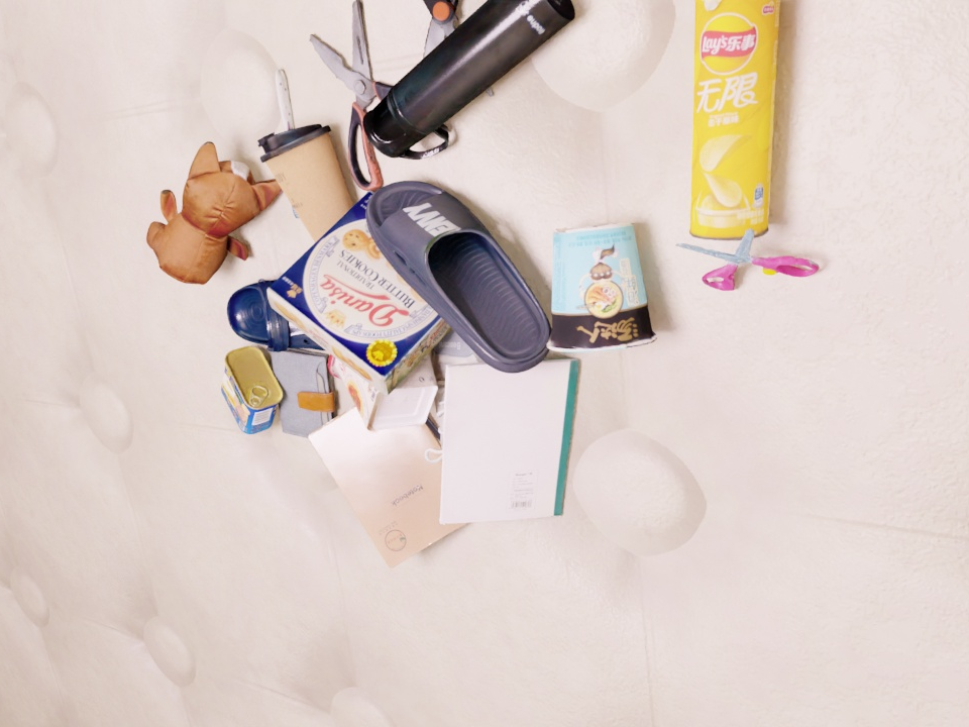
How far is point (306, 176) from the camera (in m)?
1.081
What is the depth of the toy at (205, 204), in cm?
124.4
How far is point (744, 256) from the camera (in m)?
0.838
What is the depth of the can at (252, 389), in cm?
132.7
